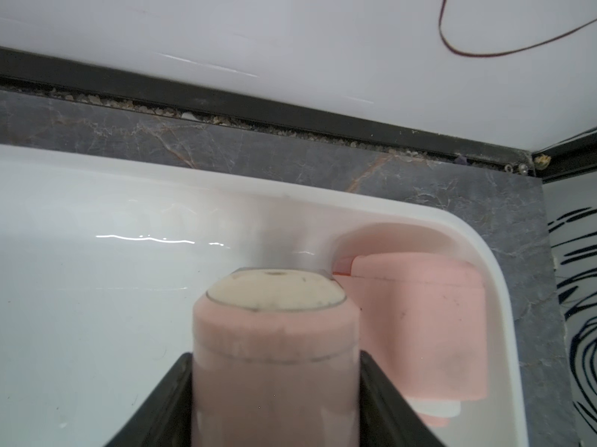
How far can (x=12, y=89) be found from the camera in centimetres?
16.2

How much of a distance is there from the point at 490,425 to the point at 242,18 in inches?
10.60

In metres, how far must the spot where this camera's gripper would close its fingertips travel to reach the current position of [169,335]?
0.095

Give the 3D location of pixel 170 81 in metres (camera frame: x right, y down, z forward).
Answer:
(-0.107, -0.110, 0.198)

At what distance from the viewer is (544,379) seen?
0.253 m

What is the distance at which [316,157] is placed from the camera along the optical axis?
21.1cm

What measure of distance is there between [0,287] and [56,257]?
0.030 metres

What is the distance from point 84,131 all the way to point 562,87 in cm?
37.5

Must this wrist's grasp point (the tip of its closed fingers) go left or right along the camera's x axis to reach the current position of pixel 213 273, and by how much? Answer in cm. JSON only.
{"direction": "left", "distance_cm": 4.9}

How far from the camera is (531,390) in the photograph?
24.7cm

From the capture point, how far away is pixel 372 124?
0.257 metres

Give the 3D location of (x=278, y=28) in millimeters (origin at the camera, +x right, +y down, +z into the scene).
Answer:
(-14, -123, 168)

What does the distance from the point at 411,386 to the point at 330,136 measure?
0.636 feet

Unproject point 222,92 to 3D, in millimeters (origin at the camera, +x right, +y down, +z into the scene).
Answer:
(-67, -106, 211)

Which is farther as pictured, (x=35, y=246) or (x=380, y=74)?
(x=380, y=74)

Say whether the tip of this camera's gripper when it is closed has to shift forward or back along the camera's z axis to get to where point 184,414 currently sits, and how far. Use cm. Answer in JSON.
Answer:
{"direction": "back", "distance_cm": 2.1}

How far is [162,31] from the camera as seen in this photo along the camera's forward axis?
163mm

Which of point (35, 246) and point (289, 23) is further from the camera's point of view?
point (289, 23)

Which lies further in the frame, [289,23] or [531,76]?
[531,76]

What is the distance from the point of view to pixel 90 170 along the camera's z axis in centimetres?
9.6

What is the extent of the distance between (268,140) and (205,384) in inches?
6.60

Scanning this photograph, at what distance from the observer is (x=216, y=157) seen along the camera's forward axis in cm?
18.3

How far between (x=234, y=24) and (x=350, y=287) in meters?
0.178

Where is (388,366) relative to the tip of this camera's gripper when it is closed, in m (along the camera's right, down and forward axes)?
(0.051, 0.012, 0.027)

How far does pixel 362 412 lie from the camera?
0.081 meters

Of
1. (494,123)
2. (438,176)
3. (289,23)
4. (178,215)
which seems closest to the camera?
(178,215)

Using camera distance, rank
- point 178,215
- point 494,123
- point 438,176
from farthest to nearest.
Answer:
point 494,123, point 438,176, point 178,215
